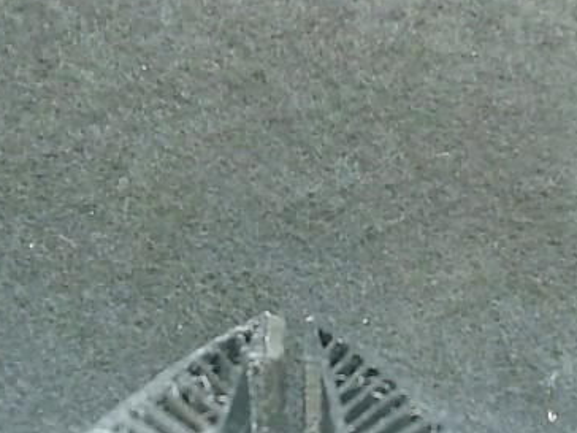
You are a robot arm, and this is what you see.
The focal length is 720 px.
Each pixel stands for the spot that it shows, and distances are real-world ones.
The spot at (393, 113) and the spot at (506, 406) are 6.3 cm apart.
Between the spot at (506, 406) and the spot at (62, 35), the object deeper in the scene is the spot at (62, 35).
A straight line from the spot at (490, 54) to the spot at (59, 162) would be 9.6 cm long.
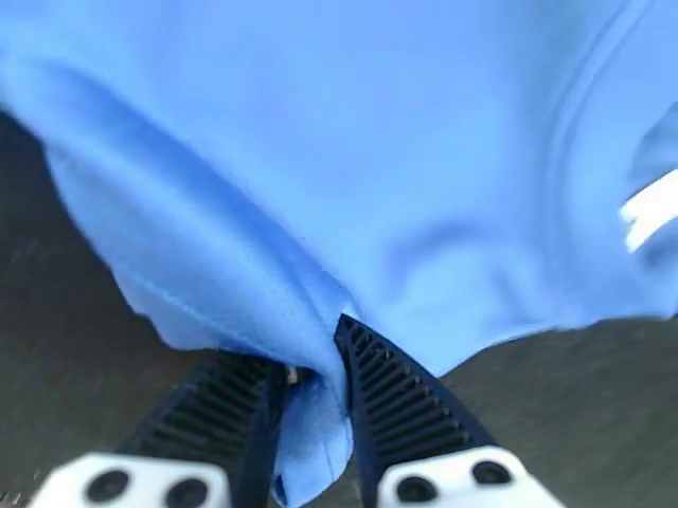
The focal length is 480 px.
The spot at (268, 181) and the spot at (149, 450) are 7.8 cm apart.
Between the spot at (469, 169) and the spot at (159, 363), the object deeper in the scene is the spot at (159, 363).
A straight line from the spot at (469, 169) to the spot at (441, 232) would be 2.1 cm long.
